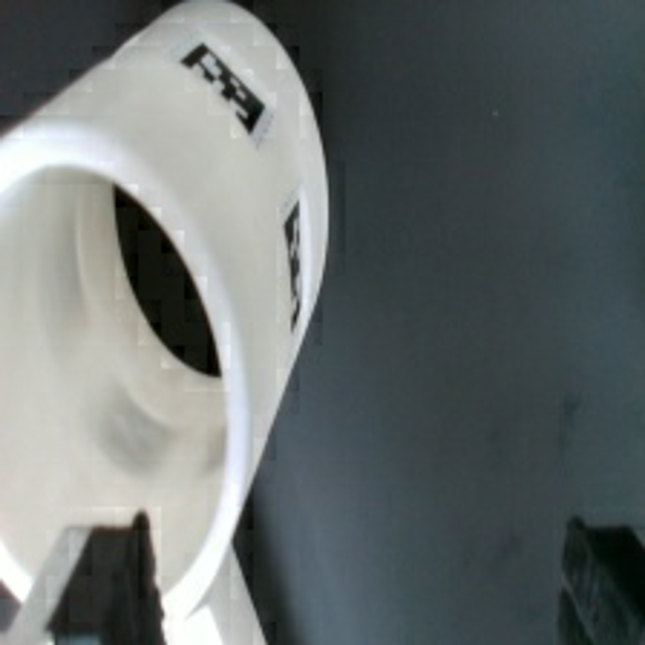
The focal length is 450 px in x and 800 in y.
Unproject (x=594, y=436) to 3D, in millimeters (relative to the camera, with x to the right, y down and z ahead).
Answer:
(115, 29, 196)

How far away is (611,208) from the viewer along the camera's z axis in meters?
0.178

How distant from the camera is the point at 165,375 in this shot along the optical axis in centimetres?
17.5

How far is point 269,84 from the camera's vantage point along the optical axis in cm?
14.0

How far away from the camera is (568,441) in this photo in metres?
0.196

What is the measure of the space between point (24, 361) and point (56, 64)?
9.0 cm

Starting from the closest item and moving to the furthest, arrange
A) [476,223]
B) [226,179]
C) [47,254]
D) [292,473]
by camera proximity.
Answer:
[226,179]
[47,254]
[476,223]
[292,473]

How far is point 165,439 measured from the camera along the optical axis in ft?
0.486

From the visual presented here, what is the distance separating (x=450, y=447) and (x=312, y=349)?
65 millimetres

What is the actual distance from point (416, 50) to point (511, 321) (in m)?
0.073

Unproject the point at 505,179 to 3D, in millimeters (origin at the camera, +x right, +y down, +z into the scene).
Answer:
(69, -30, 177)

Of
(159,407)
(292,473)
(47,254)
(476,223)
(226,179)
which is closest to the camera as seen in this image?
(226,179)

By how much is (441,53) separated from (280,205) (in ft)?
0.271

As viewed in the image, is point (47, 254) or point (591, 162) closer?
point (47, 254)

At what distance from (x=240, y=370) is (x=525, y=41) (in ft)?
0.446

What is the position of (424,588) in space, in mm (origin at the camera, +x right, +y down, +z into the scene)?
(45, 71, 212)

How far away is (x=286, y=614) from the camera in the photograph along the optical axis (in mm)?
216

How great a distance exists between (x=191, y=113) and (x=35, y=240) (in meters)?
0.049

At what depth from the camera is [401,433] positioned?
0.647ft

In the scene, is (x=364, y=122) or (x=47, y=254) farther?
(x=364, y=122)

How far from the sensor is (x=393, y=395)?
194 millimetres

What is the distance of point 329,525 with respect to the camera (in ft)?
0.677
